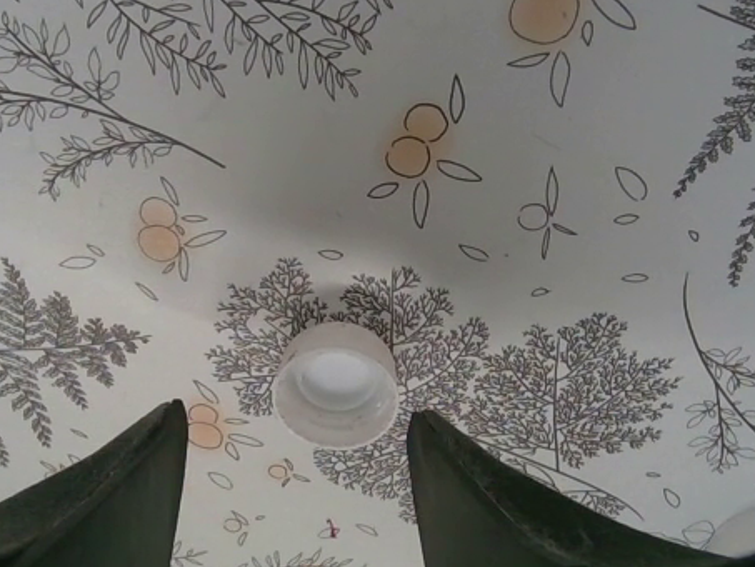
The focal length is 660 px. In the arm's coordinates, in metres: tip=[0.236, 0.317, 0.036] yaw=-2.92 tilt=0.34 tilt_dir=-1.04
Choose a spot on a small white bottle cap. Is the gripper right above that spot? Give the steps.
Small white bottle cap: at (335, 386)
Where the gripper would land: (302, 380)
Gap right in the image ≈ 0.008 m
Gap up in the image ≈ -0.003 m
Image right, in the arm's axes = (cos(yaw), sin(yaw)) = (cos(-2.92), sin(-2.92)) = (-0.976, -0.220)
Image up, in the arm's axes = (-sin(yaw), cos(yaw)) = (0.220, -0.976)
Move = gap right * image right + gap up * image up = 0.008 * (-0.976, -0.220) + (-0.003) * (0.220, -0.976) = (-0.008, 0.001) m
Goal = tip + move = (0.236, 0.317) + (-0.008, 0.001) = (0.228, 0.318) m
Length of the move = sqrt((-0.008)^2 + 0.001^2) = 0.008 m
Lined up (within 0.02 m)? 0.008 < 0.02, so yes
